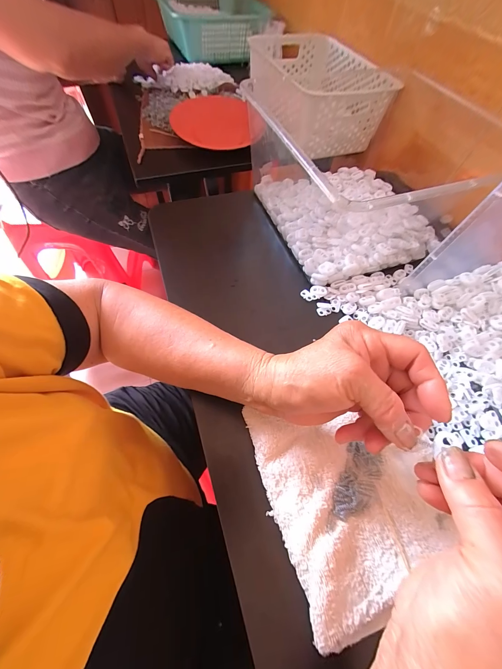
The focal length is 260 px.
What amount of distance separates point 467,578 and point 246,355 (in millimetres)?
170

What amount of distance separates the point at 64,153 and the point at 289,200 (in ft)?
1.94

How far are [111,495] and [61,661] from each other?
0.282 ft

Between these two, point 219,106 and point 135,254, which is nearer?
point 219,106

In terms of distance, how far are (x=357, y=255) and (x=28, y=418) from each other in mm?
402

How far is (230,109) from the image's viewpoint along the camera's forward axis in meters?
0.60

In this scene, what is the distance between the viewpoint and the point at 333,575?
194 mm

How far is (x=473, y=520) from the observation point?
13.1 centimetres

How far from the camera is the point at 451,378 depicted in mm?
298

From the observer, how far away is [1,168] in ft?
1.88

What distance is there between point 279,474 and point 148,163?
0.60 m

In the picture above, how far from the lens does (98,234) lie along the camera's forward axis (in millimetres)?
746

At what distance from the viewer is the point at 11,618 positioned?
128 mm

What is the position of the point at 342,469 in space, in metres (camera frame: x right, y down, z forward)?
(0.085, 0.125, 0.238)

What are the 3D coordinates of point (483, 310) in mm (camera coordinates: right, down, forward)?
(305, -31, 337)

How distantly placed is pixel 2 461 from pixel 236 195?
1.532 ft

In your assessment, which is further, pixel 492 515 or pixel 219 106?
pixel 219 106

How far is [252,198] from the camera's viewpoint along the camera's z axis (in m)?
0.46

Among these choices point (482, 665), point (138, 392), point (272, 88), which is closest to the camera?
point (482, 665)

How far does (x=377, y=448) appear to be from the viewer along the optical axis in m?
0.19

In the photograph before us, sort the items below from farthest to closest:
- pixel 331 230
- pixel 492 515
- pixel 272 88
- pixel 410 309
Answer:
pixel 272 88 → pixel 331 230 → pixel 410 309 → pixel 492 515

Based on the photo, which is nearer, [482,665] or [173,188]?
[482,665]

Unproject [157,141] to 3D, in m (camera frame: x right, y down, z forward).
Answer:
(-0.190, -0.393, 0.521)
